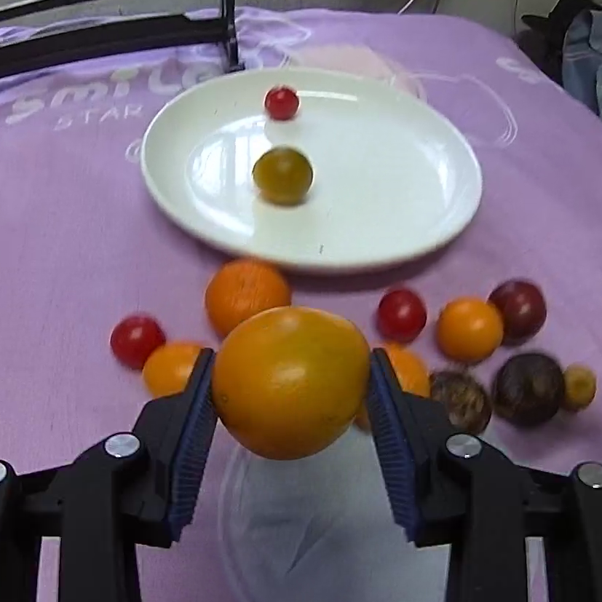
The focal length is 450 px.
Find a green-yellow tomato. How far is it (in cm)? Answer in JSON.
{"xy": [282, 175], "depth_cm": 30.1}
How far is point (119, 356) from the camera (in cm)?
21.6
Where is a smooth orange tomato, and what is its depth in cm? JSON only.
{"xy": [291, 381], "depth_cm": 9.5}
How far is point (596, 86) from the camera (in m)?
0.861
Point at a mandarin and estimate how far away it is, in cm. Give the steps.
Pixel: (247, 293)
Edges: (204, 310), (281, 272)
Size in the image = sqrt((281 - 204)^2 + (310 - 272)^2) = 86 px
Real size ≈ 4.5 cm
Distance from the camera = focal length * real size / size in the image = 450 * 4.5 / 86 = 23.5 cm
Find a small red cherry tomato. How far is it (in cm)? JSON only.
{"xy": [282, 102], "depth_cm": 37.9}
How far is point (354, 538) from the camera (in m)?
0.175
